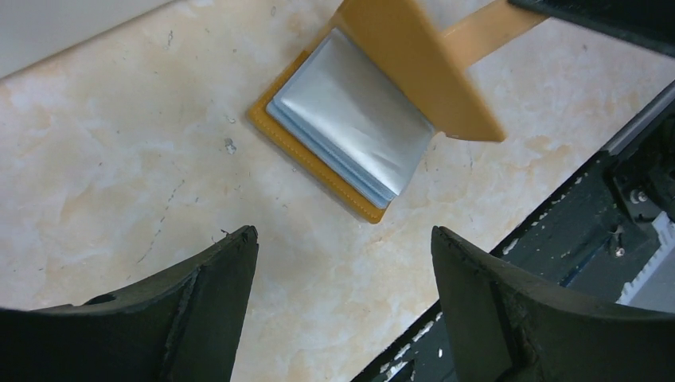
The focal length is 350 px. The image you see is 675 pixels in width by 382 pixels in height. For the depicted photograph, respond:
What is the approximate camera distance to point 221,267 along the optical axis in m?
0.107

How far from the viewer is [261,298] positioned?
20.2 cm

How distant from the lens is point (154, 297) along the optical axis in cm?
7.5

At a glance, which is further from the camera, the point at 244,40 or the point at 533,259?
the point at 533,259

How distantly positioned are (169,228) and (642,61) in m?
0.441

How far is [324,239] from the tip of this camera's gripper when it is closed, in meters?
0.069

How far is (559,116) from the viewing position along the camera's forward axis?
11.53 inches

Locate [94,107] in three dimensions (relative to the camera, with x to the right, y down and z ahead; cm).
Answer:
(-12.6, -4.2, 17.3)

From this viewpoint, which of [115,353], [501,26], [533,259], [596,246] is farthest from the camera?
[596,246]

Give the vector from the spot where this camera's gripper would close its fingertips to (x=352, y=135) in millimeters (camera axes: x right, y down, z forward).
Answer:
(5, -51, 51)

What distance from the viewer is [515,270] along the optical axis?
3.83 inches

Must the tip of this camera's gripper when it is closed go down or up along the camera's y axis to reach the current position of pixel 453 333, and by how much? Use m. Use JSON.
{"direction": "down", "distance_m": 0.032}

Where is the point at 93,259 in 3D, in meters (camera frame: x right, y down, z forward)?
(-0.126, 0.034, 0.172)

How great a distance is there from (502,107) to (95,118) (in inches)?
10.68

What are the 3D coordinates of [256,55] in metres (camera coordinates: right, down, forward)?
(-0.051, -0.080, 0.202)

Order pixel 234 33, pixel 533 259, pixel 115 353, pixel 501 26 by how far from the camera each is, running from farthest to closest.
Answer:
pixel 533 259
pixel 234 33
pixel 501 26
pixel 115 353

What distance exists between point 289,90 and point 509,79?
18.5 cm

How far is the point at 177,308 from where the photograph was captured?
0.258 ft

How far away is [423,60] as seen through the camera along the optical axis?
0.171 metres

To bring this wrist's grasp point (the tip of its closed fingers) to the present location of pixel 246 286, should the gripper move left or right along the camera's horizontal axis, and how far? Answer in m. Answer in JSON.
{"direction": "left", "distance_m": 0.038}

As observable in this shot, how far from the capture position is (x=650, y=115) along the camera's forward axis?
0.333m

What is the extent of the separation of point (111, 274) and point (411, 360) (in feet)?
0.628

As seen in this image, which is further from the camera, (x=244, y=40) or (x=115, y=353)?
(x=244, y=40)

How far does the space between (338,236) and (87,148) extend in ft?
0.473

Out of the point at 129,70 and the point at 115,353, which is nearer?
the point at 115,353

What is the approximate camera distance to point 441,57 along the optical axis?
0.528 ft
